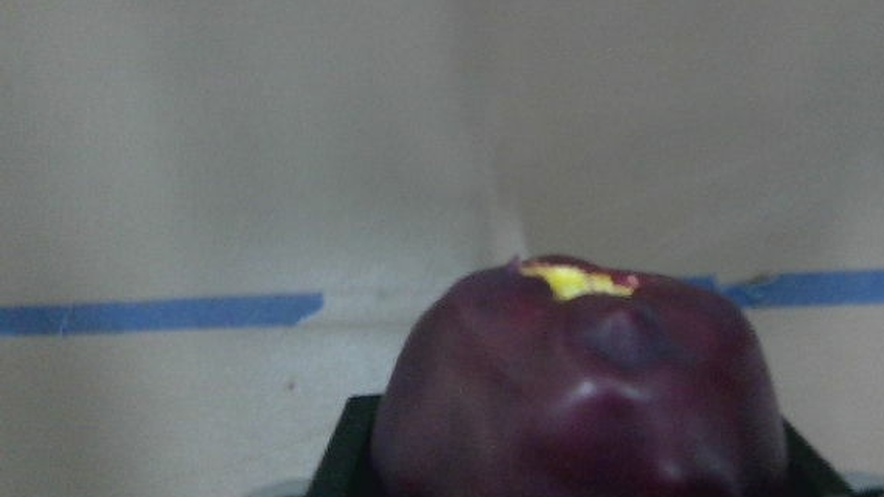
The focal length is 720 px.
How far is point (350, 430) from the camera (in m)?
0.13
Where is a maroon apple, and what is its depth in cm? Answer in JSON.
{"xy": [567, 393], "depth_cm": 13.7}
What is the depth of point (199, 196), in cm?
20.3
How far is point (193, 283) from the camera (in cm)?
21.0
